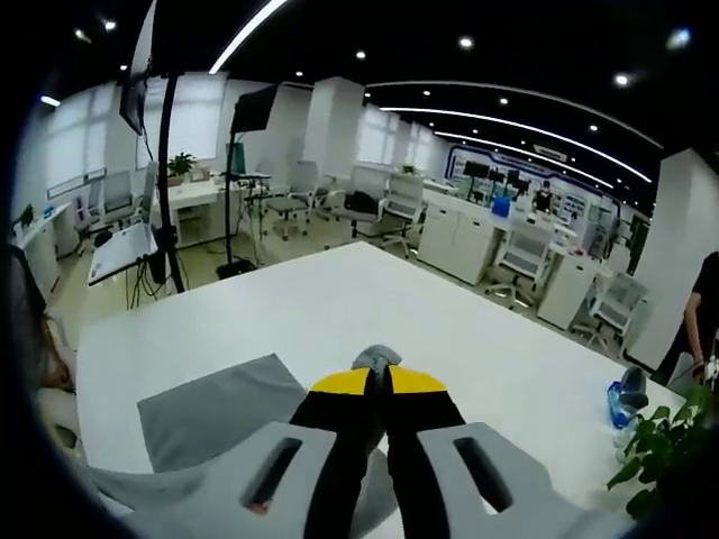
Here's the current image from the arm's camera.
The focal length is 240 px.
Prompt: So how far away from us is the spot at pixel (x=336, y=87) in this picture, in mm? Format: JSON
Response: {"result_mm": 3332}

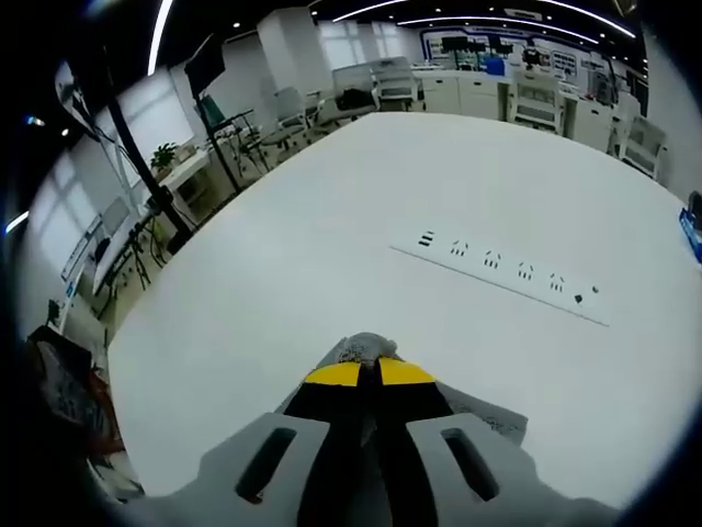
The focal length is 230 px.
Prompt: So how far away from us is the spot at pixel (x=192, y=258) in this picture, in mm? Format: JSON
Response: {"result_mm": 393}

